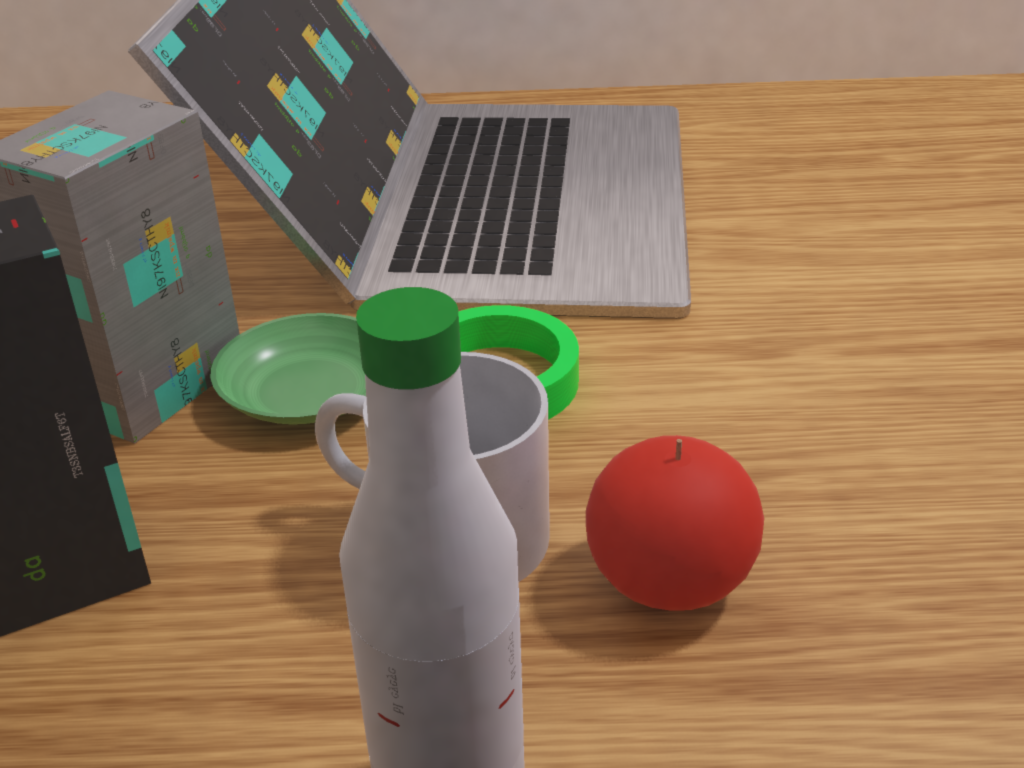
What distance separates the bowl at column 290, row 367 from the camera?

73.6cm.

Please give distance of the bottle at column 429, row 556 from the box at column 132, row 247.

34.1cm.

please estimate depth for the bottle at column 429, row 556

37.6cm.

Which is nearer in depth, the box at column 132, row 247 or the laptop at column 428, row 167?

The box.

